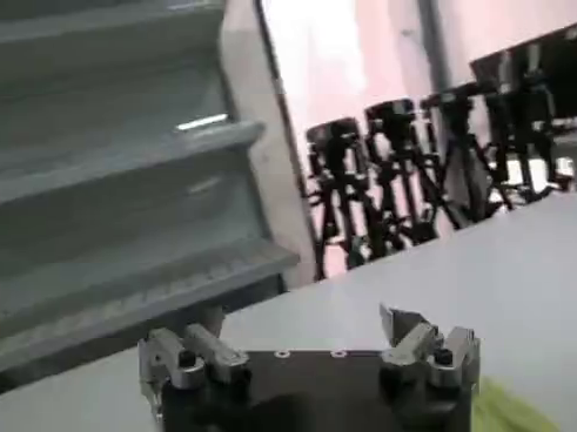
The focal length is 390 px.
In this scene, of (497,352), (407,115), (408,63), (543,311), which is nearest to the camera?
(497,352)

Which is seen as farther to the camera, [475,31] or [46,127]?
[475,31]

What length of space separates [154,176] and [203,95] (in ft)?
1.115

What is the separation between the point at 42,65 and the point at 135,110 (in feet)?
0.948

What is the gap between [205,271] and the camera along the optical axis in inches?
43.07

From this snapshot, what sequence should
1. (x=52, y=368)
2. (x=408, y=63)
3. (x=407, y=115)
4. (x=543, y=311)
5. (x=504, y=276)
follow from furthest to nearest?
(x=408, y=63)
(x=407, y=115)
(x=52, y=368)
(x=504, y=276)
(x=543, y=311)

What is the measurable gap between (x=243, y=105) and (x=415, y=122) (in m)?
0.710

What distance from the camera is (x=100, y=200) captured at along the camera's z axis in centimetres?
121.8

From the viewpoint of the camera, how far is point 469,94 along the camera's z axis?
1358mm

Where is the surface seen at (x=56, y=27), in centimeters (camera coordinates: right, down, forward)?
(-56.4, -45.9, 92.9)

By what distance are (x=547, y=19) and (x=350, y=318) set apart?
8.189 feet

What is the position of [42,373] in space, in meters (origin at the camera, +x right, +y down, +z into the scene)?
(-0.748, 0.481, 1.147)

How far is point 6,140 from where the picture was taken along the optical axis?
1.158m

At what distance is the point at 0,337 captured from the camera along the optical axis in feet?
3.151

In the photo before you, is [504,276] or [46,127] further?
[46,127]

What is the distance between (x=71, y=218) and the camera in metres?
1.192

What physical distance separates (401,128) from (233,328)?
1.036m

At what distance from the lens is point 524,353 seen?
322mm

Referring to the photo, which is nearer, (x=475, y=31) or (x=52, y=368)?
(x=52, y=368)

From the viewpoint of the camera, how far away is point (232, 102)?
1394 millimetres

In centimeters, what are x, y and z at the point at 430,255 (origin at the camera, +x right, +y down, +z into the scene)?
(22.2, 6.2, 61.1)

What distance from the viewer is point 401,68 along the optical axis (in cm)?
186.7

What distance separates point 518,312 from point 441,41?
181.7cm
